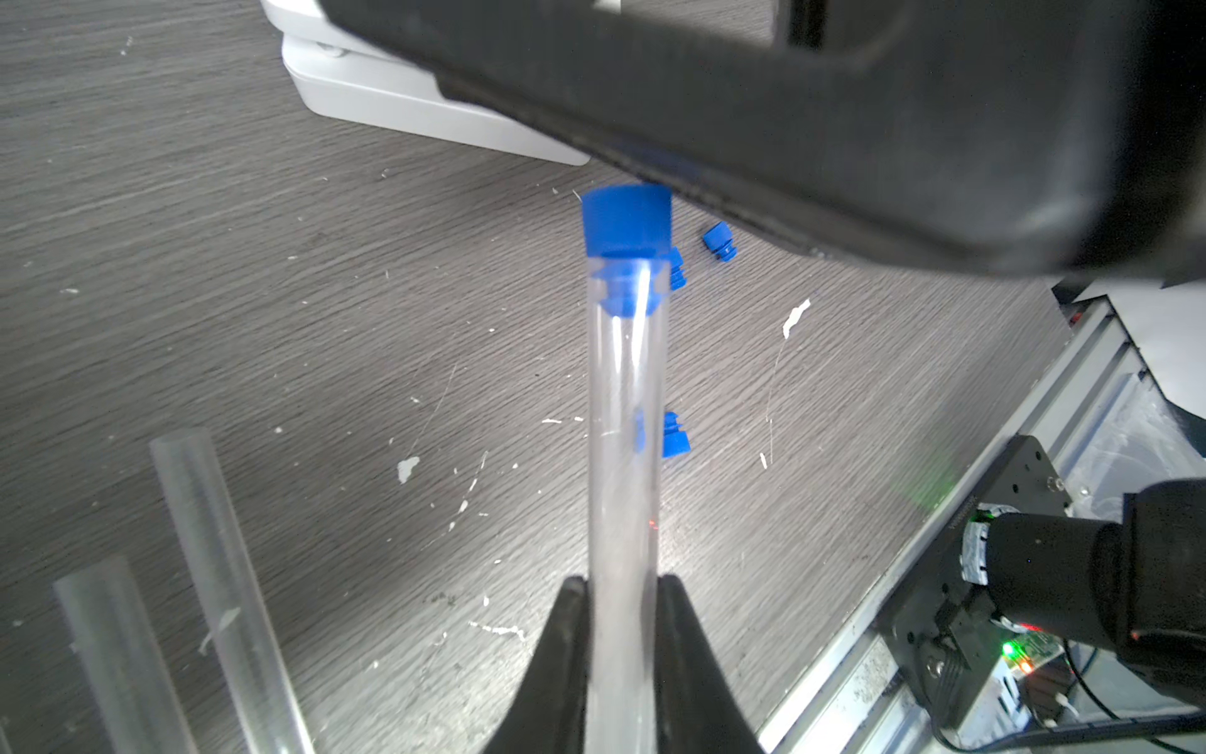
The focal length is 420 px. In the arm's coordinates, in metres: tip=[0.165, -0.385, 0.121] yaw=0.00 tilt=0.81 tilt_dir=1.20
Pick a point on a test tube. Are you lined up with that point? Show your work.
Test tube: pixel (190, 480)
Going straight down, the gripper lands at: (523, 547)
Offset right in the image ≈ -0.125 m
Offset up in the image ≈ 0.027 m
Image right, in the arm's axes = (cos(yaw), sin(yaw)) = (cos(0.00), sin(0.00)) = (1.000, 0.000)
Image up, in the arm's axes = (-sin(yaw), cos(yaw)) = (0.000, 1.000)
Move = offset right × image right + offset up × image up = -0.125 × (1.000, 0.000) + 0.027 × (0.000, 1.000) = (-0.125, 0.027) m
Goal = tip + move = (0.165, -0.385) + (-0.125, 0.027) = (0.040, -0.358) m
Distance to move = √((-0.125)² + 0.027²) = 0.128 m
Lined up (within 0.02 m)? 0.128 ≥ 0.02, so no
